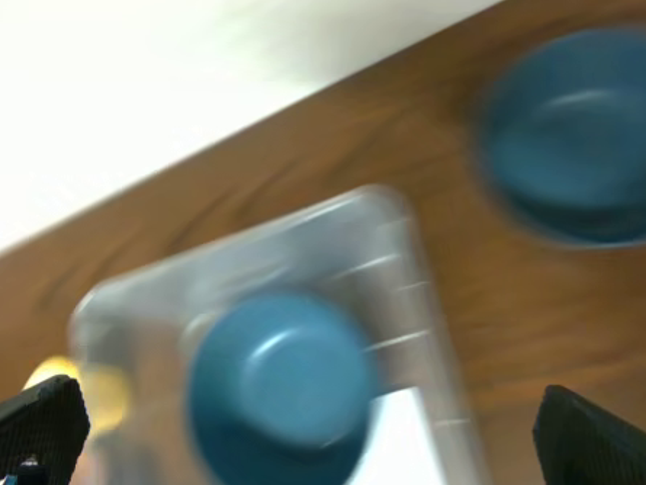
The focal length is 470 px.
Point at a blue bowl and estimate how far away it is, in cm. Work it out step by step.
Pixel: (283, 385)
Endpoints: (190, 376), (369, 422)
Size in the image = √((369 - 190)² + (422 - 376)²) = 185 px
Real size ≈ 14.6 cm
Distance = focal length · real size / size in the image = 470 · 14.6 / 185 = 37.1 cm
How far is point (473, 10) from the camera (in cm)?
42.2
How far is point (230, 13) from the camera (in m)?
0.361
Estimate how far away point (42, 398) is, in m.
0.082
